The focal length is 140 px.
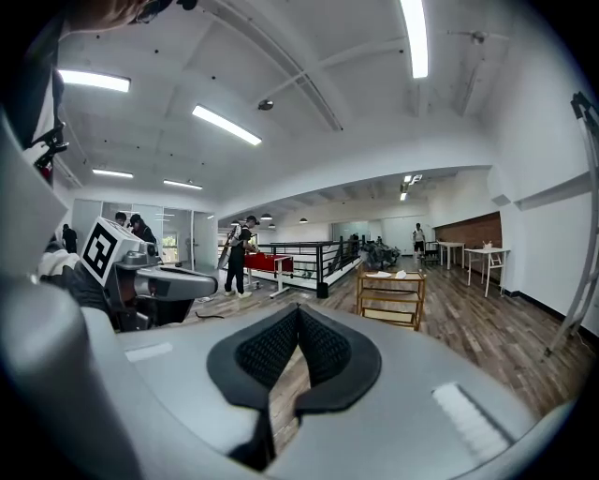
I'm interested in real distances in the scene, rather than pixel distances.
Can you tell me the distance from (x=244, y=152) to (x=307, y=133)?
1904 millimetres

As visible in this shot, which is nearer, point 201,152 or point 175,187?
point 201,152

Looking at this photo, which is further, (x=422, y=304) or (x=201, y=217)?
(x=201, y=217)

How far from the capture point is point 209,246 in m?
5.220

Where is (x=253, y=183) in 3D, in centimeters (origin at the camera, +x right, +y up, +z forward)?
(-148.1, 161.7, 422.2)

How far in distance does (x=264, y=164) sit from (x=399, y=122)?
3557 mm

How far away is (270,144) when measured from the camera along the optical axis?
3399 millimetres

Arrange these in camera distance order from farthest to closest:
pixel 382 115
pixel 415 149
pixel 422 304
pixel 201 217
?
pixel 201 217, pixel 382 115, pixel 415 149, pixel 422 304

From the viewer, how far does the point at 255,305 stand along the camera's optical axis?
2.194 meters

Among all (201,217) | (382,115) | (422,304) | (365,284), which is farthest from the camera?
(201,217)

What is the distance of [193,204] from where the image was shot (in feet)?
14.970

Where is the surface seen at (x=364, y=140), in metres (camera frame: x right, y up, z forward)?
(1.268, 1.833, 2.310)

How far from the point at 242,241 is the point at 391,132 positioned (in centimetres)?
351.8

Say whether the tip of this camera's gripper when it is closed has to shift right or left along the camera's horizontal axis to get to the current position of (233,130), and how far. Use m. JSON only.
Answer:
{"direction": "left", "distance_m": 1.060}

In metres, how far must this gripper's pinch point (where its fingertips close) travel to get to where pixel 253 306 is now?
2.463

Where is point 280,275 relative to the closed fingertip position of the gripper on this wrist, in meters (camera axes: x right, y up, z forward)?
(-0.375, -0.758, 2.589)

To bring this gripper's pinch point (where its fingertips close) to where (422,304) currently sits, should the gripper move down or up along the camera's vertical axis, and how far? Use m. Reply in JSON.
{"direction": "down", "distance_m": 0.610}

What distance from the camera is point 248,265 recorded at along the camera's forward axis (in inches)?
106.47

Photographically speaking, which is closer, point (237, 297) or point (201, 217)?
point (237, 297)

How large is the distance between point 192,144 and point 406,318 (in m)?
5.627

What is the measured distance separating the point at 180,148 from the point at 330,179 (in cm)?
417.7

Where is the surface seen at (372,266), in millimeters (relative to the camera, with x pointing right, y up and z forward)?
(2249, -1003, 3974)

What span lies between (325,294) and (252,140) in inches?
120.99

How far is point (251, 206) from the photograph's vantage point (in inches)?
165.04

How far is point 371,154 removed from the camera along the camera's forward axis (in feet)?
7.405

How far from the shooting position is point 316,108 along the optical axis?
6.722 ft

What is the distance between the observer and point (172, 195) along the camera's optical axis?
3.890 meters
